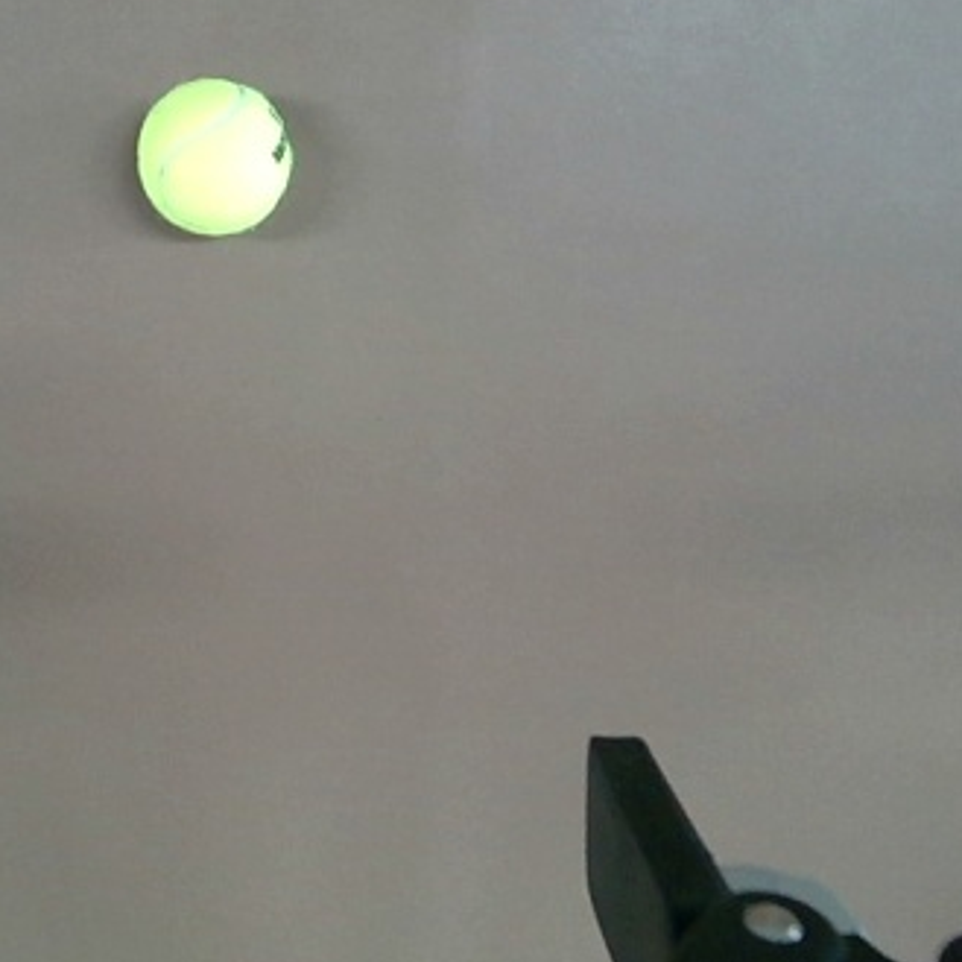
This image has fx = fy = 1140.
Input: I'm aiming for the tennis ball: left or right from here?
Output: left
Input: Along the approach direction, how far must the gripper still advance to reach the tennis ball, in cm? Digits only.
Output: 32.1
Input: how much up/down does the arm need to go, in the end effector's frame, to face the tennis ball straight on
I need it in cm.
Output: up: 11.6
